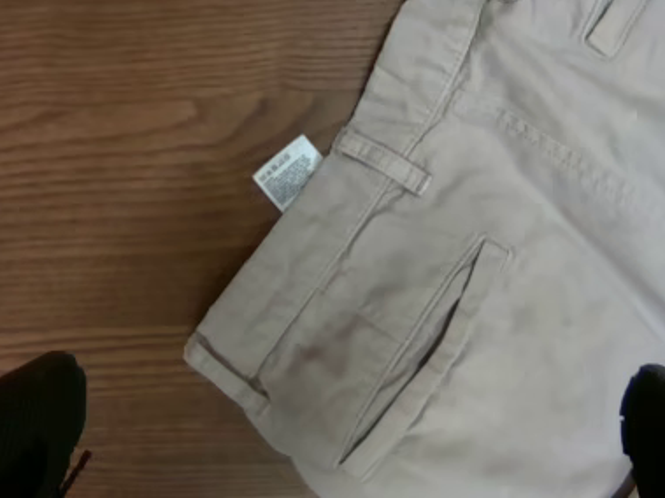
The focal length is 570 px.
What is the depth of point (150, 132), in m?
0.315
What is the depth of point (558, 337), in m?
0.311
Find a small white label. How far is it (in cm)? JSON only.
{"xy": [283, 174], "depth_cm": 31.4}
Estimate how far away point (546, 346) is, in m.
0.311
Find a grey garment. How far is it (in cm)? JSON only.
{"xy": [607, 199], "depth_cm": 31.2}
